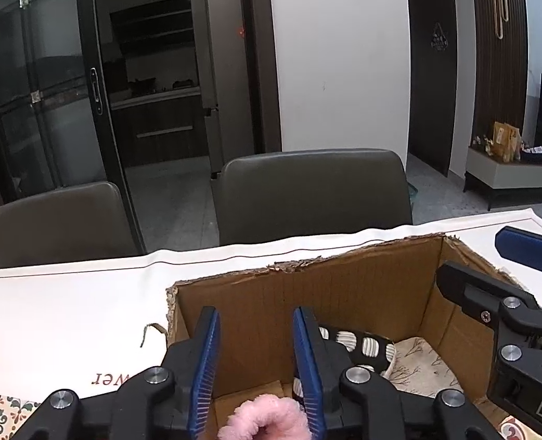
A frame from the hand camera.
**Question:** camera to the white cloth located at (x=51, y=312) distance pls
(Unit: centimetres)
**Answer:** I'd estimate 38.8 cm.

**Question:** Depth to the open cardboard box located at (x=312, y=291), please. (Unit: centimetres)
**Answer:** It's roughly 23.6 cm from the lens.

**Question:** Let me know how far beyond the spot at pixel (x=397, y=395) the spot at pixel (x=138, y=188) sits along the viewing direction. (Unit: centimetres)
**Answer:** That's about 268.6 cm.

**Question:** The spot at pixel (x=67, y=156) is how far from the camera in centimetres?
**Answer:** The camera is 129.7 cm from the spot at pixel (x=67, y=156).

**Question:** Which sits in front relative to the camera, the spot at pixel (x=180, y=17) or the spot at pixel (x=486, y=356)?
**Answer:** The spot at pixel (x=486, y=356).

